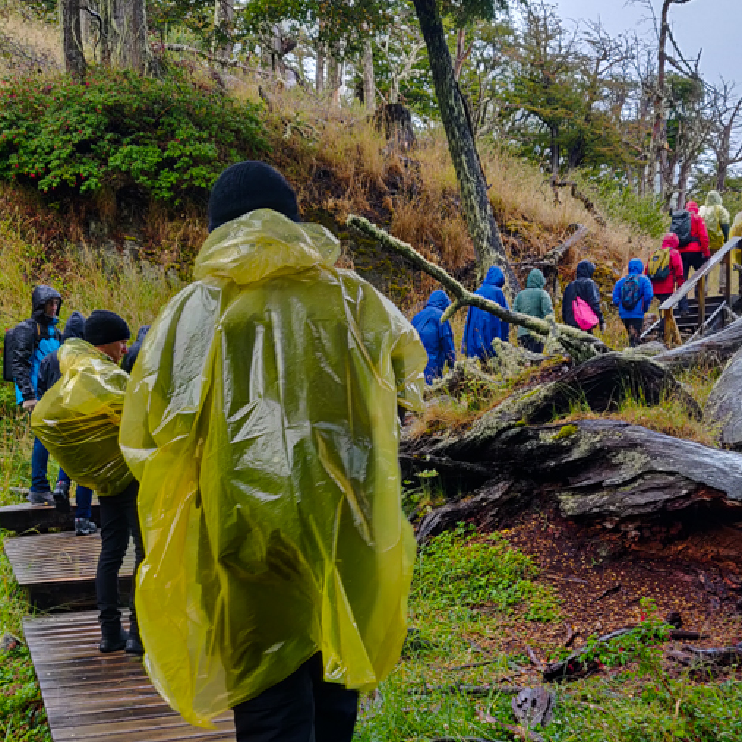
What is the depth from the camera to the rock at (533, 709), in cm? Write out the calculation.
Edge pixels: (511, 704), (554, 704)
True size across the view ≈ 21.5 cm
Size in the image = 554 − 511 = 43 px
Focal length ≈ 830 px
Distance from the camera = focal length × true size ÷ size in the image = 830 × 21.5 ÷ 43 = 415.0 cm
